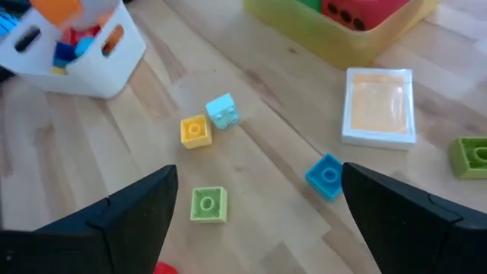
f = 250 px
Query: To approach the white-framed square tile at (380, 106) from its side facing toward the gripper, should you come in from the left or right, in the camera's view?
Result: left
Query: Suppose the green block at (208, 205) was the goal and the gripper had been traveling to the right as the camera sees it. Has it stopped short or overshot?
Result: overshot
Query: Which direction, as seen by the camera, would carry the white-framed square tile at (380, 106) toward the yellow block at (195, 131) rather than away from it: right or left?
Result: left
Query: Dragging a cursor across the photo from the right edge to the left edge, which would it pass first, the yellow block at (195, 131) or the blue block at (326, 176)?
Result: the blue block
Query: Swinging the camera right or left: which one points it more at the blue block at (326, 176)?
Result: right
